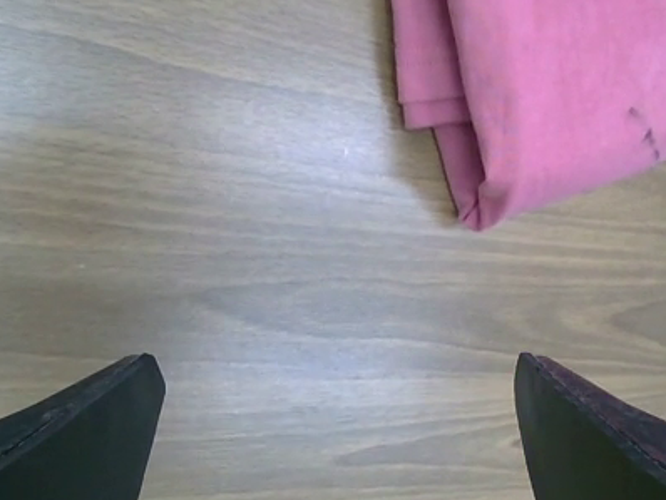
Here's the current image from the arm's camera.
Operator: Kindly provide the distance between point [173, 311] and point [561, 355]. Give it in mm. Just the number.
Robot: 193
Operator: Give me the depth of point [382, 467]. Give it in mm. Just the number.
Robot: 285
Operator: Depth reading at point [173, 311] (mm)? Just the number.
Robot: 238
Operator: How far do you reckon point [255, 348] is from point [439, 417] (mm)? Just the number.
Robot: 97
